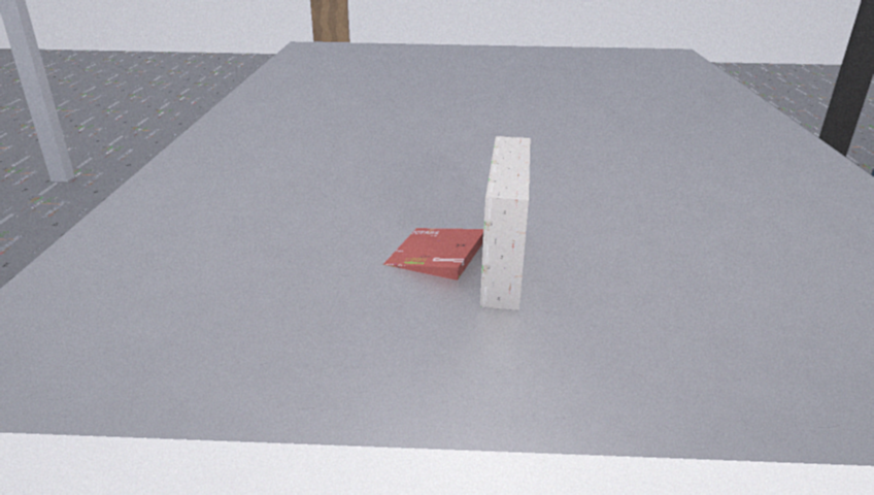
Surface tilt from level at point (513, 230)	90°
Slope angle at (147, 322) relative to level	0°
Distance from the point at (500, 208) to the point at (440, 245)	17 centimetres
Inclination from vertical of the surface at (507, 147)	90°
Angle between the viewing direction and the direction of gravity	61°
